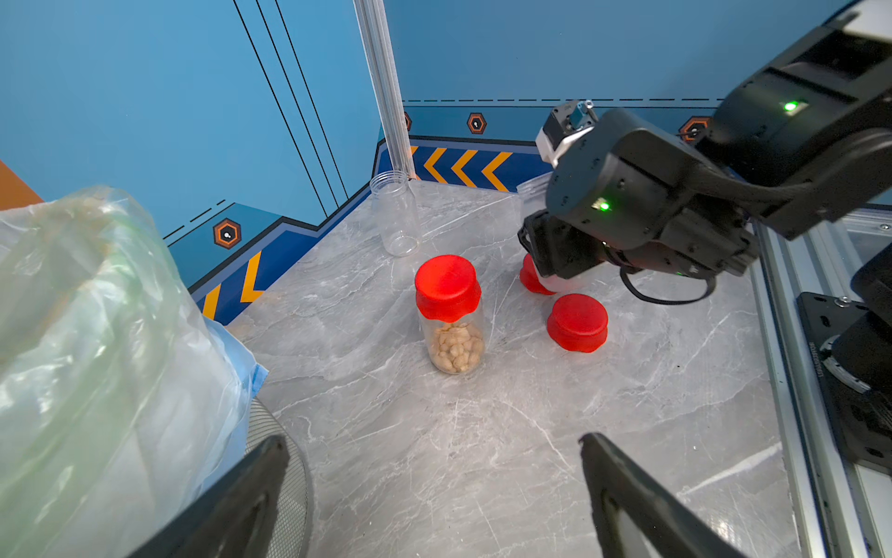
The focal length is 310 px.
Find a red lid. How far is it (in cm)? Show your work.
Pixel: (447, 287)
Edges: (445, 255), (450, 322)
Apparent size = √((450 − 445)² + (322 − 255)²) = 67 px
Physical size ≈ 7.0 cm
Depth = focal length × physical size / apparent size = 310 × 7.0 / 67 = 32.4 cm
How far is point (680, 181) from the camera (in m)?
0.18
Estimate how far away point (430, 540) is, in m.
0.28
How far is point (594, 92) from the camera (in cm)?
55.2
